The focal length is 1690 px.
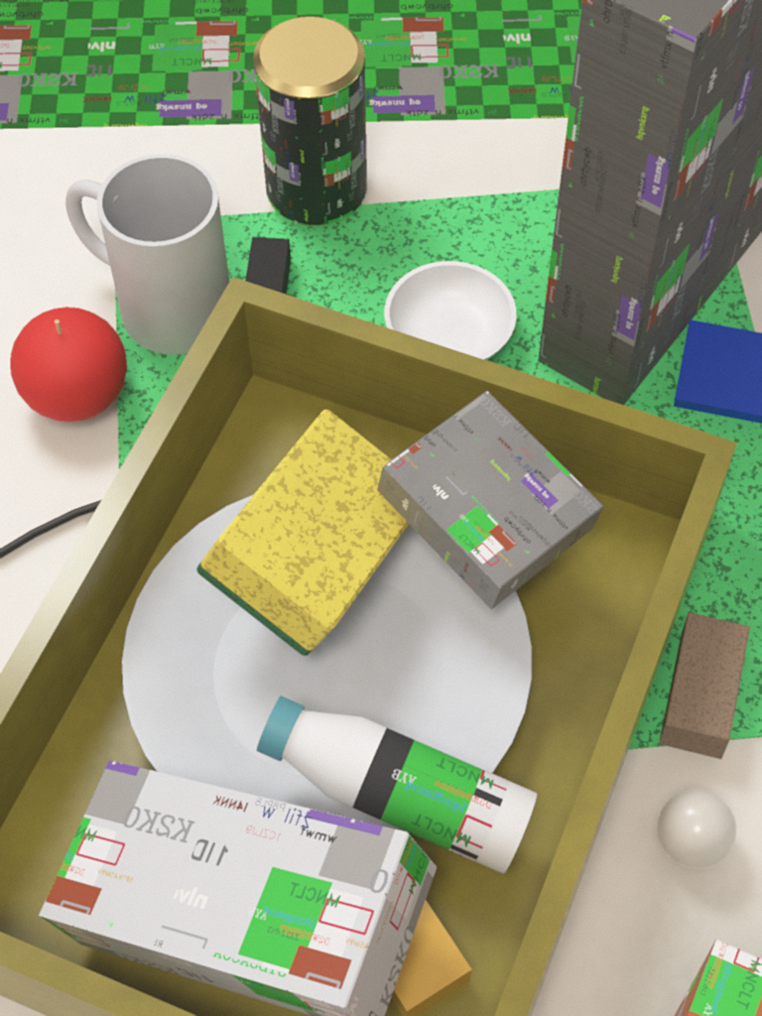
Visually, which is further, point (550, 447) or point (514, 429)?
point (550, 447)

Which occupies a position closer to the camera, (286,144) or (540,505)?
(540,505)

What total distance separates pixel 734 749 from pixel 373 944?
25.7 cm

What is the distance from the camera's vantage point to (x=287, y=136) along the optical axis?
101.6 cm

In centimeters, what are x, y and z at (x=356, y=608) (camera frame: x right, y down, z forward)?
(-1.3, 5.6, 93.5)

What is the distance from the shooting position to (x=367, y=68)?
2091 mm

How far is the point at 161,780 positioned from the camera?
818mm

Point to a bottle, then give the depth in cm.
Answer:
(402,782), 81.4 cm

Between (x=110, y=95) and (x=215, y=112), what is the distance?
134 mm

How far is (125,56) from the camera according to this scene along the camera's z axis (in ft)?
6.906

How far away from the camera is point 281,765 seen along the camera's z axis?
887mm

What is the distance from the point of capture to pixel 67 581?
0.867 meters

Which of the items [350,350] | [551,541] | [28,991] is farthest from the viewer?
[350,350]

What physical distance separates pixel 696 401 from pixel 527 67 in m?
1.188

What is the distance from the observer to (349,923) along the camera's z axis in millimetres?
744

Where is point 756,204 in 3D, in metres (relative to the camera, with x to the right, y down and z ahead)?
(0.229, -0.185, 1.030)

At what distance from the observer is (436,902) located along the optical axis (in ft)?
2.797

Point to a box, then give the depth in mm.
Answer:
[242,892], 771 mm

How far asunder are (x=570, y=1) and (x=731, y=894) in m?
1.543
